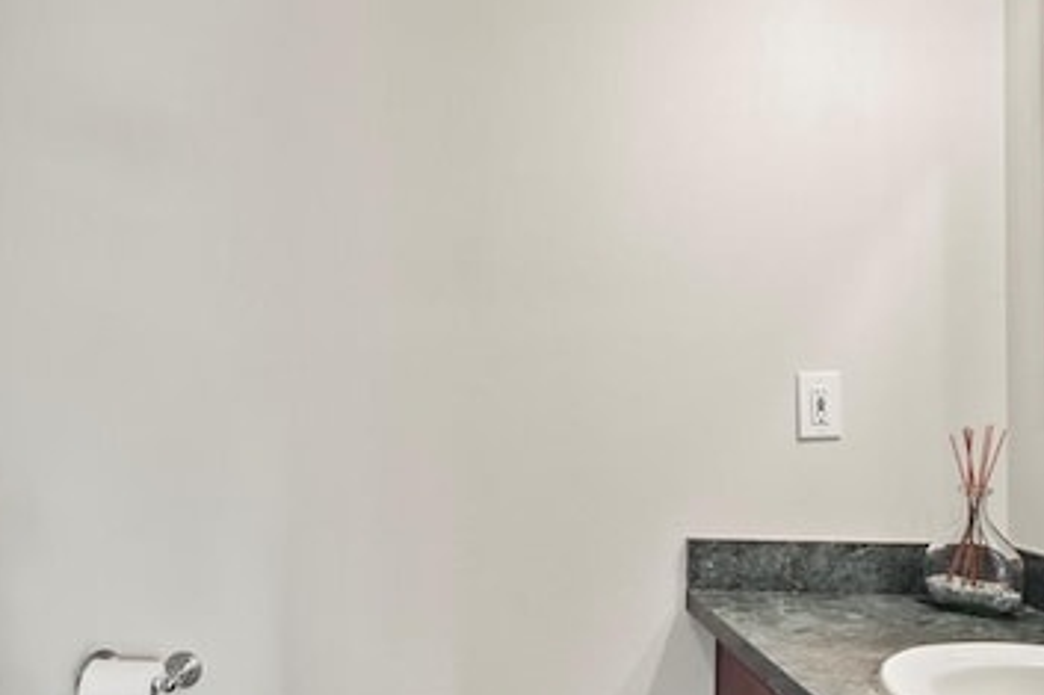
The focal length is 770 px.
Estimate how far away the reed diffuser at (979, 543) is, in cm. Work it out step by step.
Opposite edges: (974, 426), (974, 613)
Physical span ≈ 33.8 cm
Span in pixels = 613 − 426 = 187 px
Depth = focal length × physical span / span in pixels = 770 × 33.8 / 187 = 139.2 cm
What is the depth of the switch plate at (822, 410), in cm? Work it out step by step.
Opposite edges: (819, 369), (819, 441)
Physical span ≈ 13.7 cm
Span in pixels = 441 − 369 = 72 px
Depth = focal length × physical span / span in pixels = 770 × 13.7 / 72 = 146.5 cm
